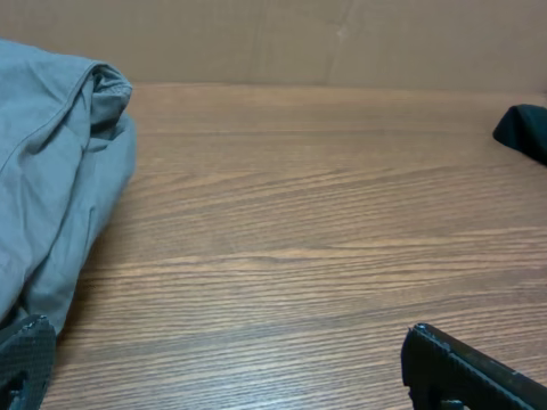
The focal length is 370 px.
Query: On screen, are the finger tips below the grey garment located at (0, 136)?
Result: Yes.
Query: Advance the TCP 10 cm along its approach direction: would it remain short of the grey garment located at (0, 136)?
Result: Yes.
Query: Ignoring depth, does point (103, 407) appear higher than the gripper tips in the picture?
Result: No.
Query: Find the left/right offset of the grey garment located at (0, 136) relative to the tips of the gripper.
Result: 128 mm to the left, approximately.
